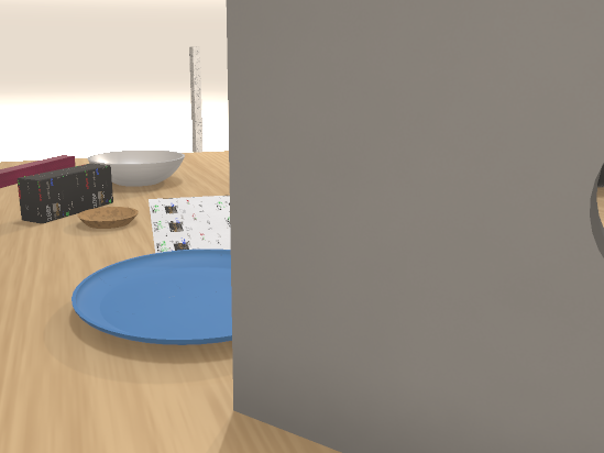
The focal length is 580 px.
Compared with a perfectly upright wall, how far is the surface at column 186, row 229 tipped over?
approx. 90 deg
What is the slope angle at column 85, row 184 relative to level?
approx. 90 deg
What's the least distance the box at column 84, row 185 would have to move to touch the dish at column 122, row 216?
approx. 2.4 cm
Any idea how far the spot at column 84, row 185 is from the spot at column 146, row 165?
approx. 10.3 cm
